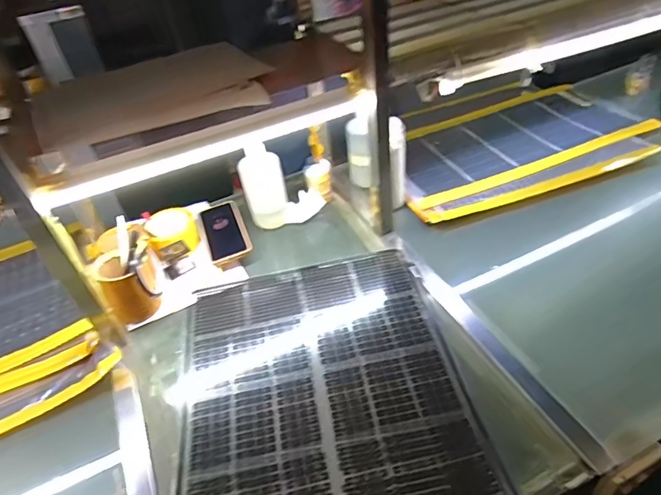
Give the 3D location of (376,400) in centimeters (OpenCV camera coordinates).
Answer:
(6.3, 20.9, 62.8)

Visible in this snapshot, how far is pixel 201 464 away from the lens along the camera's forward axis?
58.4 centimetres

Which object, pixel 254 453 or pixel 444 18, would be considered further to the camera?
pixel 444 18

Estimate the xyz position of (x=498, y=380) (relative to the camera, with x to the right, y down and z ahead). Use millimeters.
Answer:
(232, 184, 634)

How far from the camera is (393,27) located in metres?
0.940

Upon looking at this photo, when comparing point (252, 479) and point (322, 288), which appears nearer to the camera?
point (252, 479)

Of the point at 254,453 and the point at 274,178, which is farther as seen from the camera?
the point at 274,178

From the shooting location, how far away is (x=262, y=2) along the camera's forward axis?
1283mm

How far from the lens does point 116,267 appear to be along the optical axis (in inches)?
31.16

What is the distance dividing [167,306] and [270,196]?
28.2 cm

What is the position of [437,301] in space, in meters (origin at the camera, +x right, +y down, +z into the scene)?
(0.175, 0.088, 0.746)

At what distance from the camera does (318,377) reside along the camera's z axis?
2.170 ft

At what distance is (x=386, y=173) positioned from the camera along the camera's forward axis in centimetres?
80.6

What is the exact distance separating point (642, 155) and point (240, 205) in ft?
2.727

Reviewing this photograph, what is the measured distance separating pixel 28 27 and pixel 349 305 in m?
1.426

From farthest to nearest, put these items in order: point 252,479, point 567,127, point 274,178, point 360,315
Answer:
point 567,127 → point 274,178 → point 360,315 → point 252,479

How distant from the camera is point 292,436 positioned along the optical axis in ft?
1.965

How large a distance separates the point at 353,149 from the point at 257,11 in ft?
2.076

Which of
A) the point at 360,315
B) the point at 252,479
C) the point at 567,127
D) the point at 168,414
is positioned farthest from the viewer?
the point at 567,127

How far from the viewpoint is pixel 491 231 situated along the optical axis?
1.160m

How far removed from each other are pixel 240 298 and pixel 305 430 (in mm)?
279

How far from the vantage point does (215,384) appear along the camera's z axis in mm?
670

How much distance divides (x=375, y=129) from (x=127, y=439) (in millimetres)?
587
